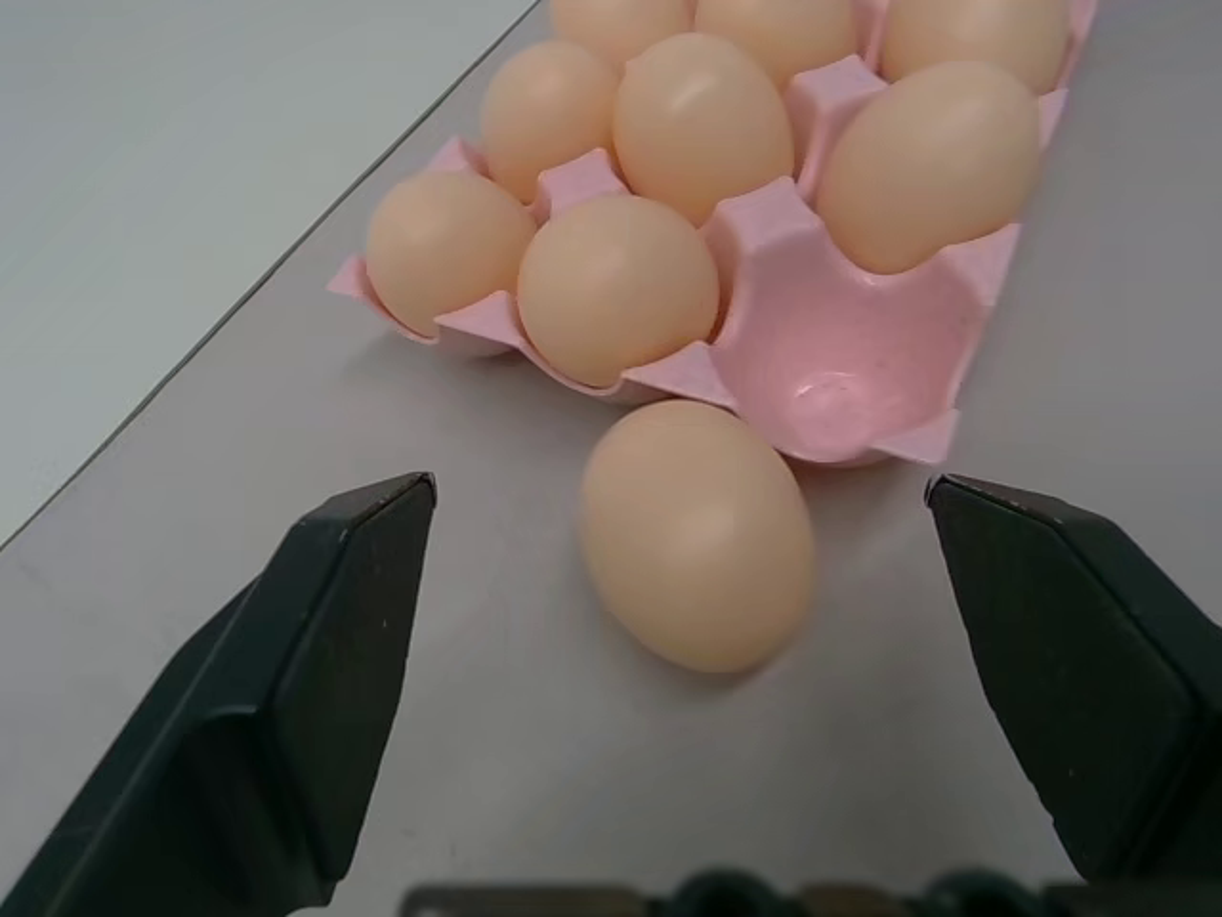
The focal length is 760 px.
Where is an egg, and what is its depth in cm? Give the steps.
Location: (930, 170)
Opposite edges: (892, 87), (968, 239)
Apparent size = sqrt((968 - 892)**2 + (239 - 87)**2) = 170 px
Physical size ~ 3.5 cm
Distance from the camera = focal length * physical size / apparent size = 760 * 3.5 / 170 = 15.6 cm
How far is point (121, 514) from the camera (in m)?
0.18
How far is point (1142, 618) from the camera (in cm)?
6.5
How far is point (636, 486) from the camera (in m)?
0.12
